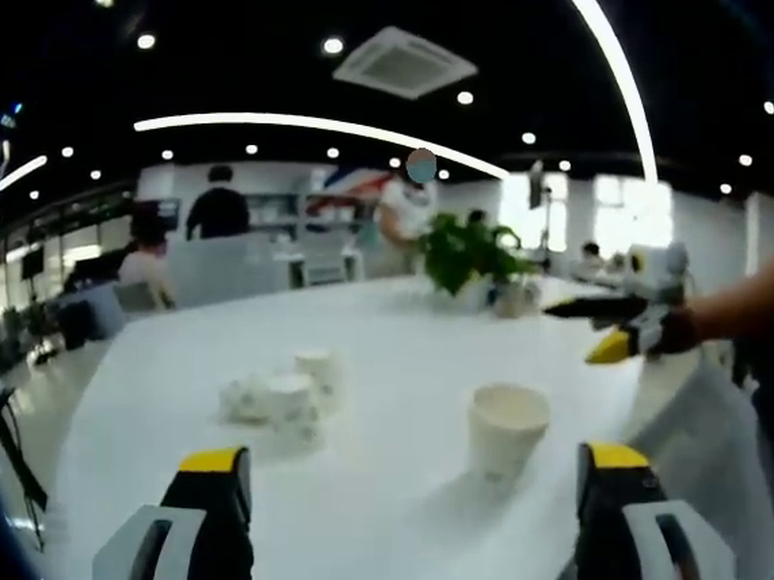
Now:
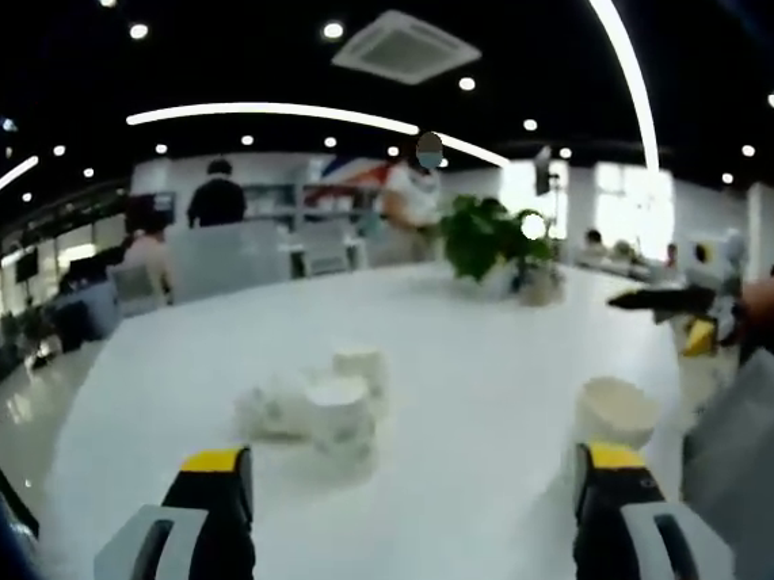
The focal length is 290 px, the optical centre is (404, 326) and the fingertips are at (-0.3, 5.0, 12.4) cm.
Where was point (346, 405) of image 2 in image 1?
[291, 393]
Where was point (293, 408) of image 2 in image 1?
[261, 397]
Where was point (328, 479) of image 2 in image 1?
[282, 453]
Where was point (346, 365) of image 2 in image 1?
[306, 365]
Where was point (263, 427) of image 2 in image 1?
[239, 413]
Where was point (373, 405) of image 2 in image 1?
[318, 399]
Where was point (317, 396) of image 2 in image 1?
[272, 385]
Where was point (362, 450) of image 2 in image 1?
[306, 432]
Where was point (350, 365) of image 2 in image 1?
[308, 365]
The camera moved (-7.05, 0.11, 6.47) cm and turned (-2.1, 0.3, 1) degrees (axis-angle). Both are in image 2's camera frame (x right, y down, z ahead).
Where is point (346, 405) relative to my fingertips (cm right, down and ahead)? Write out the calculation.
Match in image 1: (291, 393)
Lens distortion: too large to triangulate
Depth ≈ 20.5 cm
Right of the camera ≈ -4.2 cm
Down from the camera ≈ 5.8 cm
From the fingertips = (right, down, depth) - fingertips = (-4.2, 5.8, 20.5) - (-0.3, 5.0, 12.4) = (-3.9, 0.8, 8.1) cm
Would closing now pinch that exact spot? no
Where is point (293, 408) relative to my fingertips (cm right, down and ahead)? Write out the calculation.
Match in image 1: (261, 397)
Lens distortion: too large to triangulate
Depth ≈ 25.6 cm
Right of the camera ≈ -10.7 cm
Down from the camera ≈ 7.9 cm
From the fingertips = (right, down, depth) - fingertips = (-10.7, 7.9, 25.6) - (-0.3, 5.0, 12.4) = (-10.4, 2.9, 13.2) cm
Would closing now pinch that exact spot? no
